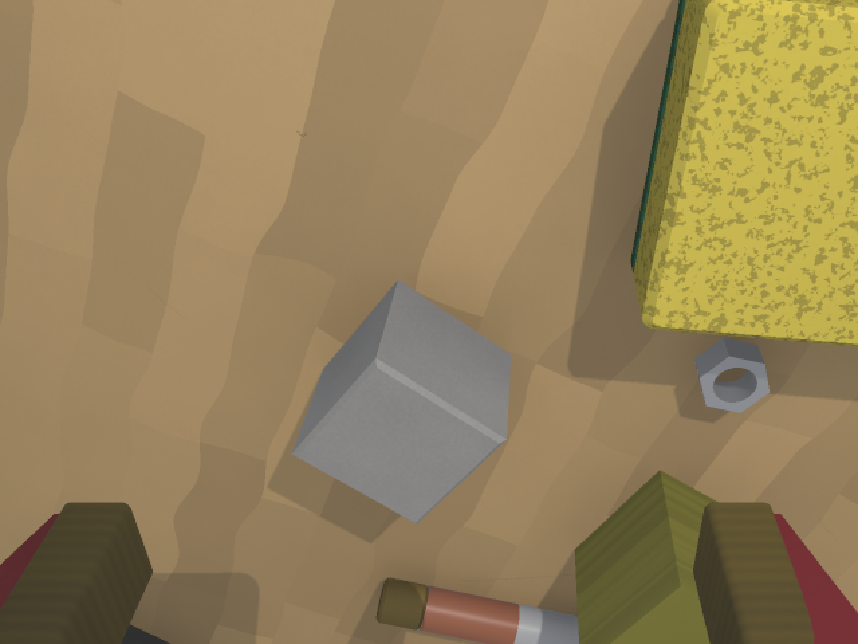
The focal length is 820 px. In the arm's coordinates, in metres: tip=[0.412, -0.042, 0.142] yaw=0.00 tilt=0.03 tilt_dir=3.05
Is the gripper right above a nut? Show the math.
Nut: pixel (738, 388)
Spot straight below the gripper: (479, 168)
Error right in the picture ≈ 0.066 m
Error up in the picture ≈ -0.058 m
Picture right, in the arm's axes = (cos(yaw), sin(yaw)) = (cos(0.00), sin(0.00)) = (1.000, 0.000)
Picture up, in the arm's axes = (-sin(yaw), cos(yaw)) = (0.000, 1.000)
Move = error right × picture right + error up × picture up = 0.066 × (1.000, 0.000) + (-0.058) × (0.000, 1.000) = (0.066, -0.058) m
New position = tip + move = (0.412, -0.042) + (0.066, -0.058) = (0.478, -0.100) m
Distance to move = √(0.066² + (-0.058)²) = 0.088 m
Lined up (within 0.02 m)? 0.088 ≥ 0.02, so no
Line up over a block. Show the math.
Block: pixel (644, 569)
Spot straight below the gripper: (479, 168)
Error right in the picture ≈ 0.043 m
Error up in the picture ≈ -0.100 m
Picture right, in the arm's axes = (cos(yaw), sin(yaw)) = (cos(0.00), sin(0.00)) = (1.000, 0.000)
Picture up, in the arm's axes = (-sin(yaw), cos(yaw)) = (0.000, 1.000)
Move = error right × picture right + error up × picture up = 0.043 × (1.000, 0.000) + (-0.100) × (0.000, 1.000) = (0.043, -0.100) m
New position = tip + move = (0.412, -0.042) + (0.043, -0.100) = (0.455, -0.142) m
Distance to move = √(0.043² + (-0.100)²) = 0.109 m
Already lined up (within 0.02 m)? 0.109 ≥ 0.02, so no
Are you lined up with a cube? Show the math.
Cube: pixel (408, 405)
Spot straight below the gripper: (479, 168)
Error right in the picture ≈ -0.014 m
Error up in the picture ≈ -0.041 m
Picture right, in the arm's axes = (cos(yaw), sin(yaw)) = (cos(0.00), sin(0.00)) = (1.000, 0.000)
Picture up, in the arm's axes = (-sin(yaw), cos(yaw)) = (0.000, 1.000)
Move = error right × picture right + error up × picture up = -0.014 × (1.000, 0.000) + (-0.041) × (0.000, 1.000) = (-0.014, -0.041) m
New position = tip + move = (0.412, -0.042) + (-0.014, -0.041) = (0.398, -0.083) m
Distance to move = √((-0.014)² + (-0.041)²) = 0.043 m
Lined up (within 0.02 m)? 0.043 ≥ 0.02, so no
